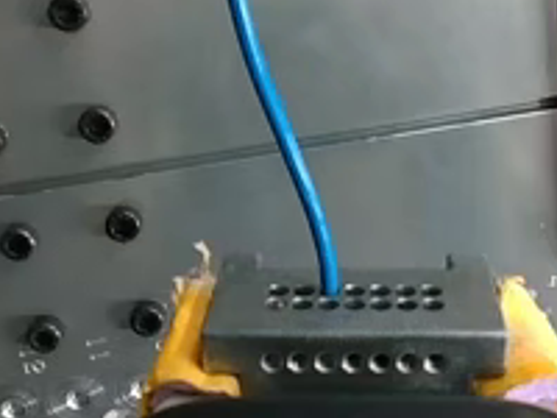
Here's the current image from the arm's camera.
The camera's distance to the surface at (502, 79) comes out to 22.8 centimeters.
The surface at (18, 15) has a depth from the camera of 22.4 centimeters.
The surface at (469, 190) appears at a camera distance of 23.9 centimeters.
Looking through the camera, the surface at (421, 101) is about 23.0 centimeters away.
The surface at (263, 163) has a depth from the camera of 23.7 centimeters.
By my estimate, the surface at (104, 12) is 22.3 centimeters from the camera.
